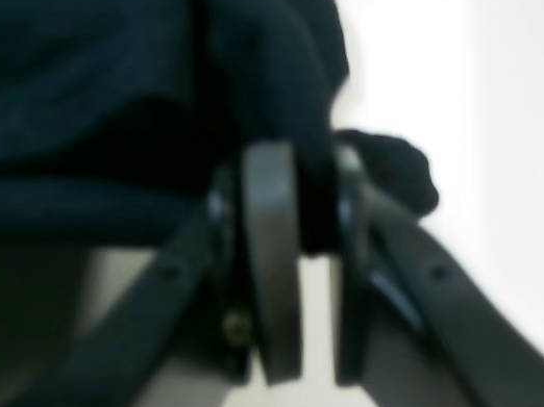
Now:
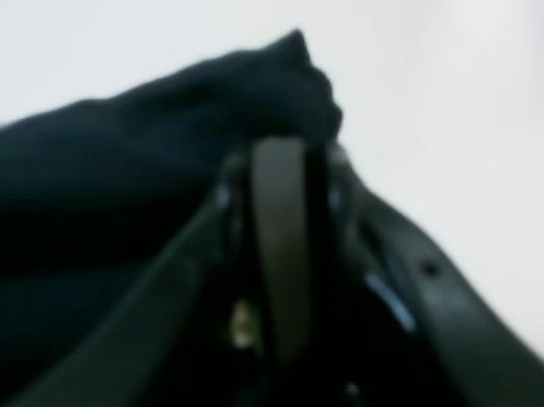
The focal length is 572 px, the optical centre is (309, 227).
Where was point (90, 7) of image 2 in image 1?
out of view
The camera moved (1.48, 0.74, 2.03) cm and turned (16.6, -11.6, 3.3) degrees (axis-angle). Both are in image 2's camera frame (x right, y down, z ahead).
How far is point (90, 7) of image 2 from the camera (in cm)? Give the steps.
Same point in image 1: out of view, so can't triangulate
Depth ~ 29.7 cm
